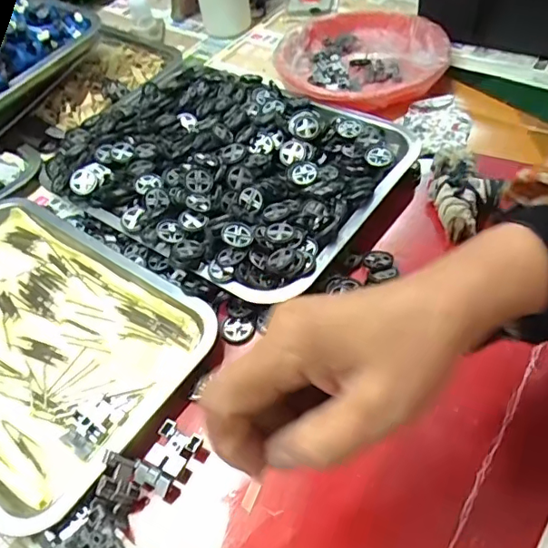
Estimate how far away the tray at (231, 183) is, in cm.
54.5
